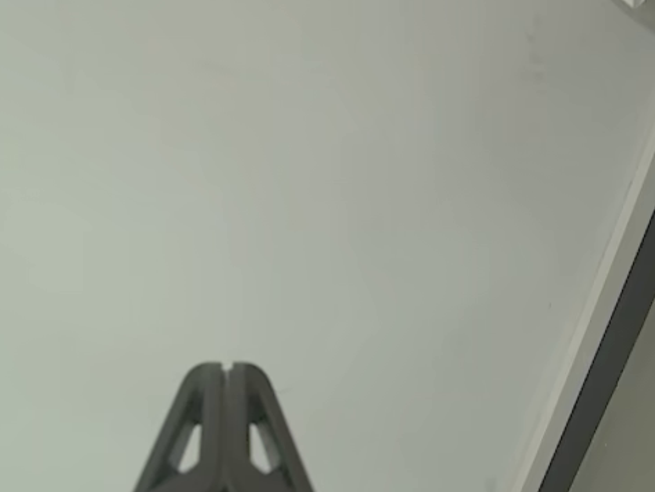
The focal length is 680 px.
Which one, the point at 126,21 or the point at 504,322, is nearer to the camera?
the point at 126,21

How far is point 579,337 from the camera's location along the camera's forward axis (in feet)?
2.487

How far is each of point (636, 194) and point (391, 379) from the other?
0.977 ft

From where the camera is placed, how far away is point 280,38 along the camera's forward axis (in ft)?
1.951

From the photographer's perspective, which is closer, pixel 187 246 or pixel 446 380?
pixel 187 246

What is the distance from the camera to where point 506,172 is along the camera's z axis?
26.63 inches

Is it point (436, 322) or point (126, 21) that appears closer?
point (126, 21)

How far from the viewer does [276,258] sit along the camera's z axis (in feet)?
2.190

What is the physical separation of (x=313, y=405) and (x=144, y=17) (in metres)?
0.423

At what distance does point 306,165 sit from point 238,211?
0.075 m

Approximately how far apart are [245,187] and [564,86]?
0.297m

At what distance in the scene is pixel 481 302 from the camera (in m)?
0.727

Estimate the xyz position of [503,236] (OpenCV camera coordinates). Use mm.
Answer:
(170, -8, 701)

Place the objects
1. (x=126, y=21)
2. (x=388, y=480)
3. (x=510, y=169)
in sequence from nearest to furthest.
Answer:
(x=126, y=21)
(x=510, y=169)
(x=388, y=480)

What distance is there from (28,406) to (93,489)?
0.133m

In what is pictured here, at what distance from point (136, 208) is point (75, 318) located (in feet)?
0.438

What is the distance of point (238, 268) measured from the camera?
665 mm

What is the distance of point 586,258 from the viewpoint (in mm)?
728

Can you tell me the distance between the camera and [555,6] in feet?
2.059

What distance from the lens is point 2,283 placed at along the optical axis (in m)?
0.628

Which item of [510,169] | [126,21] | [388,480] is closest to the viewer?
[126,21]

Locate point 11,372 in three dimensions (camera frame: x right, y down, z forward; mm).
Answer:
(-330, 129, 665)

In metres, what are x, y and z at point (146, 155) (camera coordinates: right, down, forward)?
(-0.163, -0.081, 0.609)
